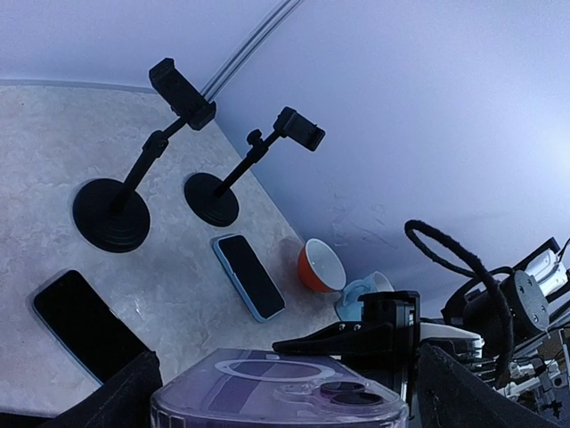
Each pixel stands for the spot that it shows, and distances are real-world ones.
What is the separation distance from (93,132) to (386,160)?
586mm

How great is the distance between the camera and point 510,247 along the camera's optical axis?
1.886 ft

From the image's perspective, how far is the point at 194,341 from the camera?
365mm

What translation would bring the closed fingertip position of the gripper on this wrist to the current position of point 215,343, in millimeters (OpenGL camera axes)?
(-95, -119, -290)

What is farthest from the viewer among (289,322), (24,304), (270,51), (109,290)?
(270,51)

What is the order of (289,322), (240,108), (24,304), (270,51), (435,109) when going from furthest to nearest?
(240,108)
(270,51)
(435,109)
(289,322)
(24,304)

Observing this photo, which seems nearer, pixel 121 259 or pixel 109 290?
pixel 109 290

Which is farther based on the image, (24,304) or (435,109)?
(435,109)

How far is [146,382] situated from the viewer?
82 millimetres

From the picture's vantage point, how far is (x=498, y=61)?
0.509 m

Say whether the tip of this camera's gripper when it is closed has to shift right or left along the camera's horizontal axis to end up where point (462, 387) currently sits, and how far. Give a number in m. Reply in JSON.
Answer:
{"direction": "right", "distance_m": 0.045}

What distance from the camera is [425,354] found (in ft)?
0.294

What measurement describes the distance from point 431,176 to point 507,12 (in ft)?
1.405

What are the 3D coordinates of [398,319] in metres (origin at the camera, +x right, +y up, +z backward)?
(0.065, -0.061, -0.167)

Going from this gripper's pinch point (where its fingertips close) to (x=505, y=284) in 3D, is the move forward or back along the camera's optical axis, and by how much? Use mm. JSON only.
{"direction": "forward", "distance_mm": 114}

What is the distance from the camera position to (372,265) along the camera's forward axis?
2.410 feet

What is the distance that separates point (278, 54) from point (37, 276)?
71.2cm

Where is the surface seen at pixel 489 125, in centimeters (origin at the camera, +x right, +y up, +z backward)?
(42.9, 18.8, -55.1)

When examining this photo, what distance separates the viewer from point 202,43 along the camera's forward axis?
0.640m

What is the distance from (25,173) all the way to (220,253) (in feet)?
1.036

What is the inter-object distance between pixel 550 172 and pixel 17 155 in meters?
0.944

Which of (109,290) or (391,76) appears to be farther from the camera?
(391,76)

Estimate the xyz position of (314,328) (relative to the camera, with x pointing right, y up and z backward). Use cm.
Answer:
(5.3, -20.9, -55.1)

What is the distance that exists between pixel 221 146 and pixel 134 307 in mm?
457

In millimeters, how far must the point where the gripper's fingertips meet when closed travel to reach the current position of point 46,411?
272

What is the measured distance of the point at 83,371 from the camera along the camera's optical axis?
241 mm

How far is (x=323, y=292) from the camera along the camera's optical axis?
1.962 ft
